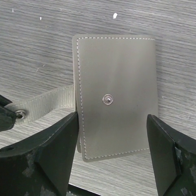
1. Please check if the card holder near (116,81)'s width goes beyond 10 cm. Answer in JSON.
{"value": false}
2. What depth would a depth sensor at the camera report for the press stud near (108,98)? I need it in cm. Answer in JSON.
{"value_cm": 14.6}
